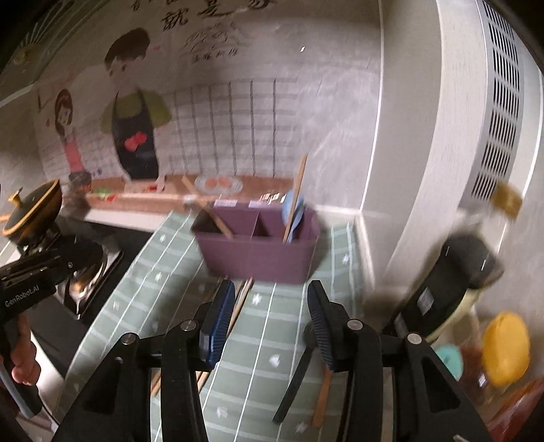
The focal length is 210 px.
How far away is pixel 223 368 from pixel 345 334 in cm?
24.1

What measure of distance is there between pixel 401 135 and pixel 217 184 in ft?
1.22

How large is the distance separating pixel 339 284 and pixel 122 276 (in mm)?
424

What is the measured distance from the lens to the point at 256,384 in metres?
0.22

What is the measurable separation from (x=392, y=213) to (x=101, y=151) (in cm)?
72.4

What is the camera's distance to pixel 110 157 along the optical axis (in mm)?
444

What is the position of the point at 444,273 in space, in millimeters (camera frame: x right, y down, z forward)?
(166, 40, 147)

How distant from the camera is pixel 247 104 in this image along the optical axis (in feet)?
1.06

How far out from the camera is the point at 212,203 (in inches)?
14.06

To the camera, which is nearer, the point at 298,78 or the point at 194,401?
the point at 194,401

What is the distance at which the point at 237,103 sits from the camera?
1.072 feet

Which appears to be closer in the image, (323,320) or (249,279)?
(323,320)

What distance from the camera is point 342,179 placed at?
0.38 meters

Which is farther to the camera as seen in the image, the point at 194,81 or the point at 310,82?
the point at 194,81

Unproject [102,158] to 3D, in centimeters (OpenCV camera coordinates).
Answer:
(-50.9, -22.1, 45.1)

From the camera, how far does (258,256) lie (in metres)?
0.31

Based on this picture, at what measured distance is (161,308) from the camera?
30.7 centimetres

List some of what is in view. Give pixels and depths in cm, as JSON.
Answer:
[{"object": "holder", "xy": [255, 248], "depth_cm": 29.7}, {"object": "loose chopsticks", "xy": [243, 299], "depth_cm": 32.3}, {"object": "dark bottle", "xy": [445, 292], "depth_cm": 14.4}, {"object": "wooden handle", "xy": [321, 401], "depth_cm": 19.2}]
